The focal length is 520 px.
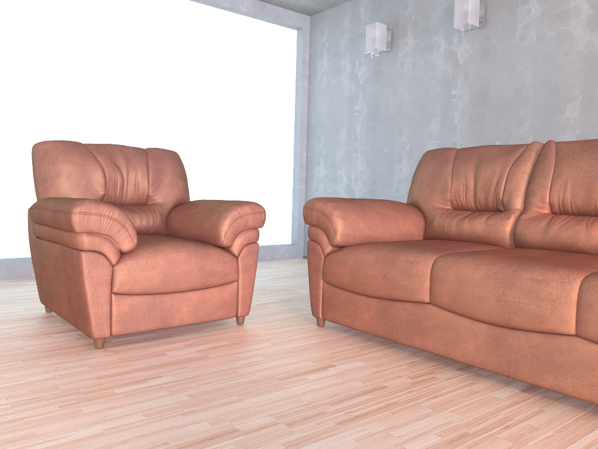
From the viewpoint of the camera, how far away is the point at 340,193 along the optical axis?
4967 millimetres

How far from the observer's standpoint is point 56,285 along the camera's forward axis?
2416 mm

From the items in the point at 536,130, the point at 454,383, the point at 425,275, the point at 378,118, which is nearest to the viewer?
the point at 454,383

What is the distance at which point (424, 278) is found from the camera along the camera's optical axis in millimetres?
2075

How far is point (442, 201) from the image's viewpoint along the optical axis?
2.83 meters

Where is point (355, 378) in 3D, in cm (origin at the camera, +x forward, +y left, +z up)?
(190, -21, -57)

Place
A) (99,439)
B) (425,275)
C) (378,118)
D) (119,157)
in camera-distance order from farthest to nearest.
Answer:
(378,118)
(119,157)
(425,275)
(99,439)

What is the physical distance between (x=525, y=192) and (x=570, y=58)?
1.37 meters

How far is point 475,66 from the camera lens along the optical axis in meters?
3.83

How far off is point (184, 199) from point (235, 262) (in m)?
0.74

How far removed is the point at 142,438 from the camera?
140cm

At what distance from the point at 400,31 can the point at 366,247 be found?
270 cm

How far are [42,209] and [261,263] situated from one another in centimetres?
271

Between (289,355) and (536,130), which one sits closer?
(289,355)

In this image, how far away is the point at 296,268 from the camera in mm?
4664

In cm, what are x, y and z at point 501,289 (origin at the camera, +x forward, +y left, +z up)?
(180, -70, -23)

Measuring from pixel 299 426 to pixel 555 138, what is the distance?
2.77m

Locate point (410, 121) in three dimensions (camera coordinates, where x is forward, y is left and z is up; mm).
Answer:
(4304, -925, 852)

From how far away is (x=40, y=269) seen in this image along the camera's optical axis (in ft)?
8.58

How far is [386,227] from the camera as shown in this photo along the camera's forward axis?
2.67 m

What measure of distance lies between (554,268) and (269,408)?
3.43 feet

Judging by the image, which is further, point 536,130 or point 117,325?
point 536,130

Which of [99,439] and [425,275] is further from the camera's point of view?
[425,275]
